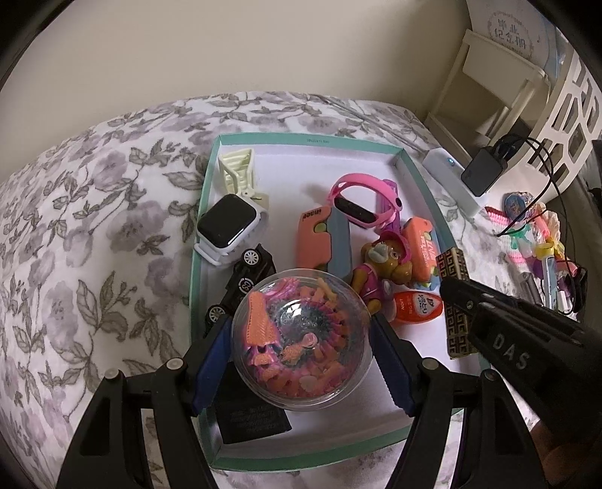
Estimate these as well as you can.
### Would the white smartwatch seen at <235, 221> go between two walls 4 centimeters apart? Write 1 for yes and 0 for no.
0

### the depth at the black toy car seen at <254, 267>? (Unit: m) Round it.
0.15 meters

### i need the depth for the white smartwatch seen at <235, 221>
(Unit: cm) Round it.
15 centimeters

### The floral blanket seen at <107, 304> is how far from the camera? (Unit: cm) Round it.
15 centimeters

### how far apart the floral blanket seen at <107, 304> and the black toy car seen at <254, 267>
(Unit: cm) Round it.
14 centimeters

